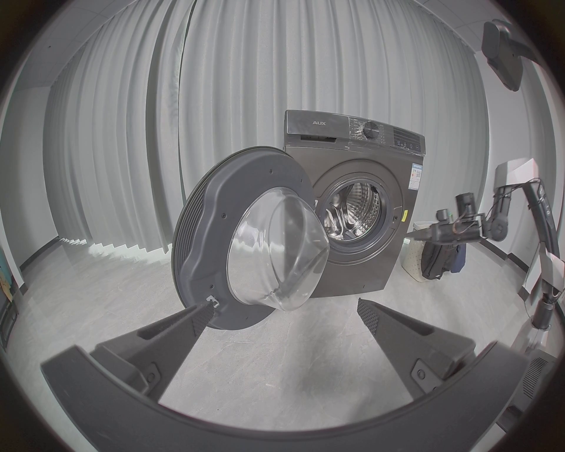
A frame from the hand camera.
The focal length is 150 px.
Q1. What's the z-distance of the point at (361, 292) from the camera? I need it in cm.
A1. Somewhere near 74.8 cm.

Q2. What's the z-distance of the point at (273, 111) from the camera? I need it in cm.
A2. Somewhere near 81.7 cm.

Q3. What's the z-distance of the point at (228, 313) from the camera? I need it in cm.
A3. Somewhere near 27.8 cm.

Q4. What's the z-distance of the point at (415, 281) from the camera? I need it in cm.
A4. Somewhere near 80.5 cm.

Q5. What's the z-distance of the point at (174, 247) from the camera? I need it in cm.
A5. Somewhere near 21.5 cm.

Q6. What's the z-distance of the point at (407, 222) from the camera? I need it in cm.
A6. Somewhere near 58.4 cm.

